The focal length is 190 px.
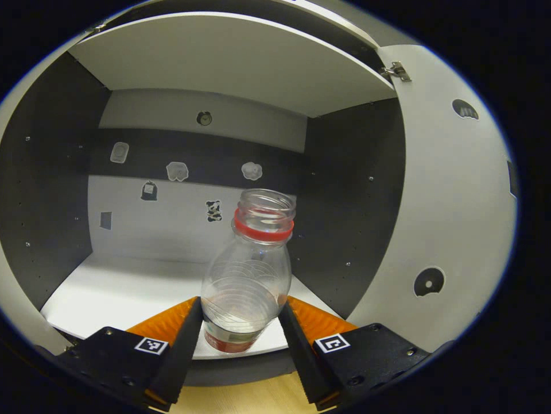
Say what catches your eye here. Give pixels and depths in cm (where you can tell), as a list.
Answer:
- bottle [250, 270]: 9.5 cm
- white cabinet shelf [115, 293]: 18.5 cm
- grey-walled cabinet [46, 189]

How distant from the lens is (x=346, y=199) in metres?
0.314

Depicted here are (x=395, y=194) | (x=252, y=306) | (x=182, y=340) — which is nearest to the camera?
(x=182, y=340)

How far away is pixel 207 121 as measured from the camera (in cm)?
33.5

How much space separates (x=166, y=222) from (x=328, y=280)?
1.175 ft

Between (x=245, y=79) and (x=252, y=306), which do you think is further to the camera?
(x=245, y=79)

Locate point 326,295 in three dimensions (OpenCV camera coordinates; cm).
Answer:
(10.9, 19.3, 31.3)

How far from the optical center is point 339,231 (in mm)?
322

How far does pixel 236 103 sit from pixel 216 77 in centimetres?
10.0

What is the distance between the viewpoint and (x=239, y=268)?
0.096 metres

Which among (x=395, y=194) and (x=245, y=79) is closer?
(x=395, y=194)

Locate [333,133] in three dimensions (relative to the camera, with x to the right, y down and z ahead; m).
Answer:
(0.130, -0.174, 0.353)

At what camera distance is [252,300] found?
0.310 ft

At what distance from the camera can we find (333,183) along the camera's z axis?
13.81 inches

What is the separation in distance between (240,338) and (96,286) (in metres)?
0.295

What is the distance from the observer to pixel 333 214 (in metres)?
0.343

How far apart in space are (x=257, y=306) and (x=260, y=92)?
41.2cm

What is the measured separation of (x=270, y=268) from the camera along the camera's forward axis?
0.322 feet
